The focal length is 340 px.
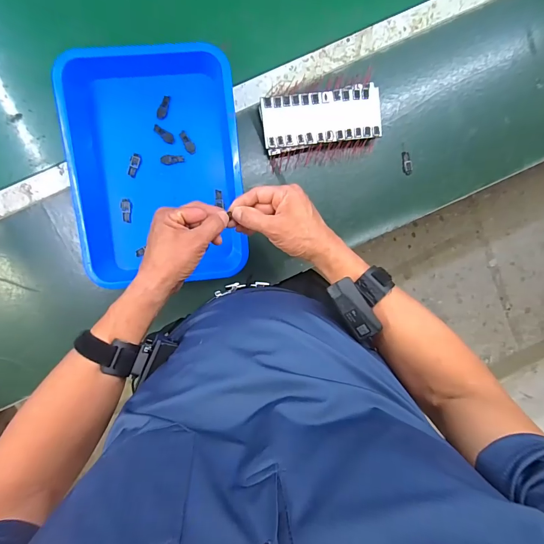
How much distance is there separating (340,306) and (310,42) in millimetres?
472

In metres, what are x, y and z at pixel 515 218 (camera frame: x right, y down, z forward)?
(1.026, -0.226, 1.422)

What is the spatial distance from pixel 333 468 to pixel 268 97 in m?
0.536

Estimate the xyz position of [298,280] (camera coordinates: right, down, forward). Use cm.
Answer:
(5.0, 1.6, 63.6)

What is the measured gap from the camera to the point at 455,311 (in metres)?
1.473

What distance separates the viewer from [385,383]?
32.3 cm

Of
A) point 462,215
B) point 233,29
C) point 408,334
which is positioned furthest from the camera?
point 462,215

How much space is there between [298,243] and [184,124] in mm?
319

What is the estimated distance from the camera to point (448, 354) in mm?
361

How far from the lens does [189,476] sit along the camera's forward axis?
0.677 ft

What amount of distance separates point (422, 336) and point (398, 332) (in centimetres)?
2.5

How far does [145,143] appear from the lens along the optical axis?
22.36 inches

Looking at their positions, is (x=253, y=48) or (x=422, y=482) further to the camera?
(x=253, y=48)

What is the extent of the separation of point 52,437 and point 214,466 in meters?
0.190

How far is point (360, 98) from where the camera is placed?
1.857ft

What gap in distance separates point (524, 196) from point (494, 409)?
1.454 metres

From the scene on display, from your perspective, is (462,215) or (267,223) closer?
(267,223)

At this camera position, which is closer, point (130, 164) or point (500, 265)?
point (130, 164)

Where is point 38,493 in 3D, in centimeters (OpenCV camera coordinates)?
(-20.3, 19.3, 29.4)

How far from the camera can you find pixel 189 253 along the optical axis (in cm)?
38.4

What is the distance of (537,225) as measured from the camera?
1.415 meters

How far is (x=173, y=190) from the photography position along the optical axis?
58.9cm

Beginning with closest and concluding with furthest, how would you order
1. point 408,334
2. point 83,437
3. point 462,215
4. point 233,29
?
point 83,437 < point 408,334 < point 233,29 < point 462,215
